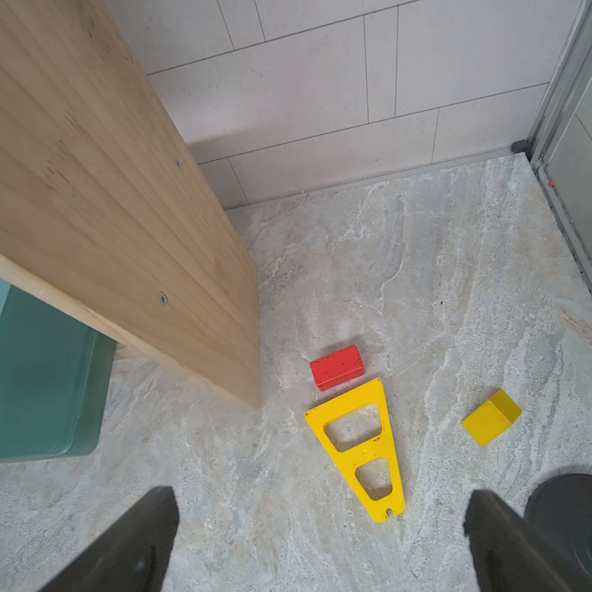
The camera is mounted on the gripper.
Nudge the yellow triangle a little rightward in the picture: are the small yellow block at (492, 417) and the yellow triangle then closer together or further apart?
A. further apart B. closer together
B. closer together
Would pushing the yellow triangle toward the small yellow block at (492, 417) send it rightward in this image?
A. yes B. no
A. yes
